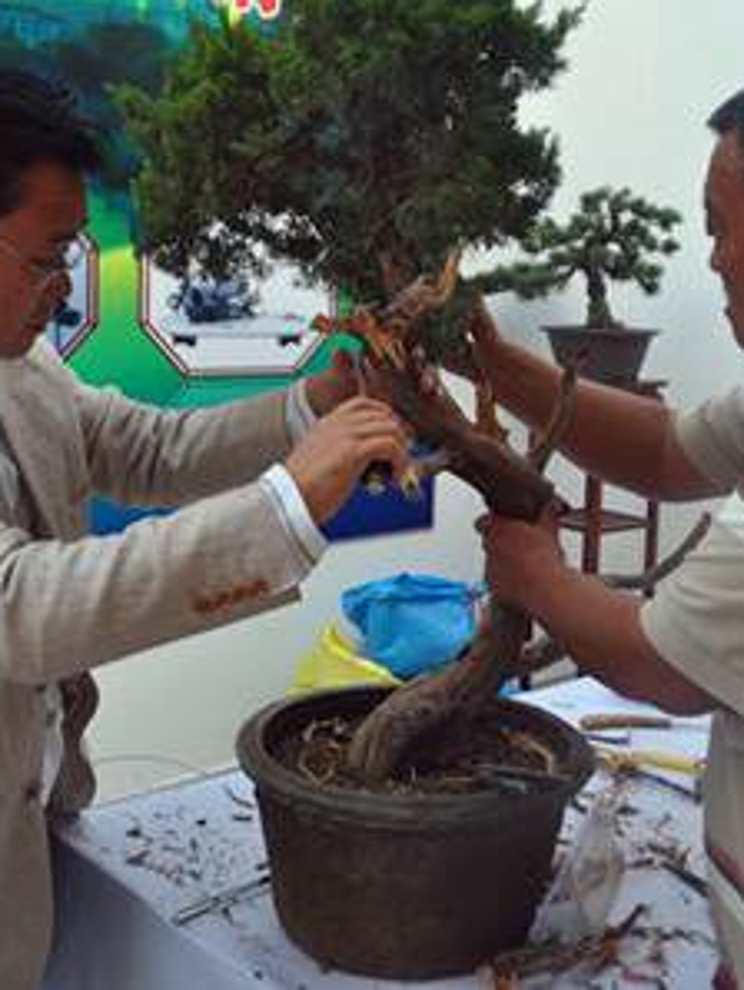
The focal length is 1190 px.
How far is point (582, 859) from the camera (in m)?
1.278
